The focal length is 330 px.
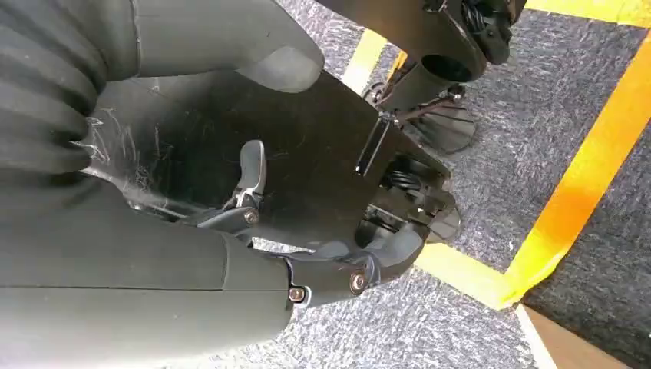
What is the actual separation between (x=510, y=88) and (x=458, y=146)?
108 millimetres

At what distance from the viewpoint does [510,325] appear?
447 mm

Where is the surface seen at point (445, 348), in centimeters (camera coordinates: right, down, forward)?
(17.5, 23.7, 48.4)

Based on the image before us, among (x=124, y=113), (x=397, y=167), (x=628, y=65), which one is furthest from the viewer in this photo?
(x=628, y=65)

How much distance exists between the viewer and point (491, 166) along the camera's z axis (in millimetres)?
484

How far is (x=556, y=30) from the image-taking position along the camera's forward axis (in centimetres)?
45.5

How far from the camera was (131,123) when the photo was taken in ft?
0.444

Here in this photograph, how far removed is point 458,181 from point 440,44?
0.308 meters

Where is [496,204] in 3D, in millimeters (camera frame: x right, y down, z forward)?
(246, 25, 477)

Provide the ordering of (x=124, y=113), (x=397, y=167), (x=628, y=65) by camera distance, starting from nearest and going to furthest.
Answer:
1. (x=124, y=113)
2. (x=397, y=167)
3. (x=628, y=65)

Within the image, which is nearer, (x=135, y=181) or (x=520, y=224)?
(x=135, y=181)

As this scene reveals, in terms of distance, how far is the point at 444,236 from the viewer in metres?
0.496

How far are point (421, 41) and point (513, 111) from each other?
307 mm

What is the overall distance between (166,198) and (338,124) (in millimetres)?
91

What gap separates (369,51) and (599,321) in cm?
52.5

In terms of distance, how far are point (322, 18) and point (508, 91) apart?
0.375 m

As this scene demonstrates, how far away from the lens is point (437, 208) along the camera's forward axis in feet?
0.732

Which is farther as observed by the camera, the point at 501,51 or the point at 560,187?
the point at 560,187

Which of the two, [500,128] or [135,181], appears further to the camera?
[500,128]

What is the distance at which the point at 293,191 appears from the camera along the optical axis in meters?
0.172

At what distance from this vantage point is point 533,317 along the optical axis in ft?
1.313

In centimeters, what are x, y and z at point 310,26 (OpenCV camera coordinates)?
(-3.1, -32.4, 66.9)

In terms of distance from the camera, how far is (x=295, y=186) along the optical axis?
17.2cm
